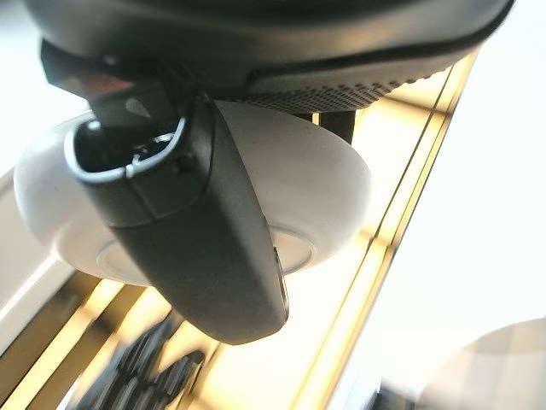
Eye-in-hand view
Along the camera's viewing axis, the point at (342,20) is 4.6 centimetres out.
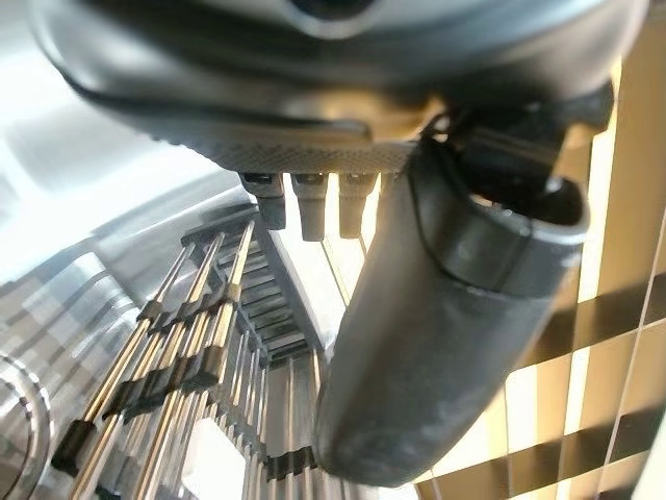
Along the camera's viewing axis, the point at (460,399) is 6.4 centimetres out.
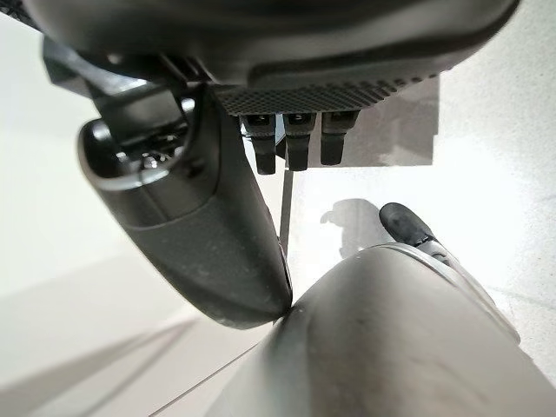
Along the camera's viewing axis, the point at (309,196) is 73.5 centimetres out.
